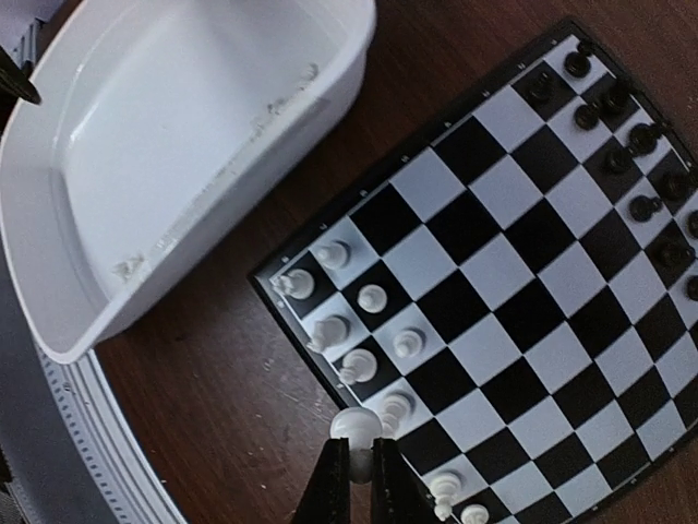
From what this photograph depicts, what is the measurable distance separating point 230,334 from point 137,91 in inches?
9.66

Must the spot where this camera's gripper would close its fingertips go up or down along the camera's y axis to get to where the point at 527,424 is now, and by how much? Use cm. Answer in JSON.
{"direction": "down", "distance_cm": 4.3}

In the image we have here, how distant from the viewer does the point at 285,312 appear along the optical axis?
0.228 meters

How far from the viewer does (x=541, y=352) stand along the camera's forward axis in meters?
0.188

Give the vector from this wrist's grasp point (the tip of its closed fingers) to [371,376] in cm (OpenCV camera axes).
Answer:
(0.8, 1.3, 11.5)

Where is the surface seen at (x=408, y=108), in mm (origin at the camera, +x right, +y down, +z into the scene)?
(35, -97, 225)

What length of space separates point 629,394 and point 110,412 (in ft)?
1.435

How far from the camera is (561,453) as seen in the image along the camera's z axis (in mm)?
182

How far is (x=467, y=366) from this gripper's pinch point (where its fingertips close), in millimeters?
124

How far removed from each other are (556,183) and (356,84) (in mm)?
126

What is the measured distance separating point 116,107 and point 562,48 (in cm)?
38.5

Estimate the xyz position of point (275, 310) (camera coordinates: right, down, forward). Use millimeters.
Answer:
(-50, 33, 230)

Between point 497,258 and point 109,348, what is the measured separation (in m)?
0.340

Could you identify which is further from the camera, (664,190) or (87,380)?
(87,380)

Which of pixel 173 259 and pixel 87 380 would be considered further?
pixel 87 380

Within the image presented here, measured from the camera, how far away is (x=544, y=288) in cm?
18.8

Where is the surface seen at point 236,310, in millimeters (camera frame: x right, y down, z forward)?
(-85, 37, 256)

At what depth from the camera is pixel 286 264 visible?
0.228m

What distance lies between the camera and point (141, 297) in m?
0.200

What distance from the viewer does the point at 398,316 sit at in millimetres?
209

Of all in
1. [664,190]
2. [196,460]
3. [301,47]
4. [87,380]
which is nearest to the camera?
[664,190]

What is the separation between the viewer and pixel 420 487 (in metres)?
0.204

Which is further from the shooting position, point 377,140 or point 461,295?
point 377,140

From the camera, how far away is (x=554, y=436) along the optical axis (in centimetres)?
18.4

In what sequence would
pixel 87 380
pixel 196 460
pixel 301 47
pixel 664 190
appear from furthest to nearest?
pixel 87 380 → pixel 196 460 → pixel 301 47 → pixel 664 190

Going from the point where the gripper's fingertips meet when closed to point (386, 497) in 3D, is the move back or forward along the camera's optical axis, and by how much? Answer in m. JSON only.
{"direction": "back", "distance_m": 0.027}

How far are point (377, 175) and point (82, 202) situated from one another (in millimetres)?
304
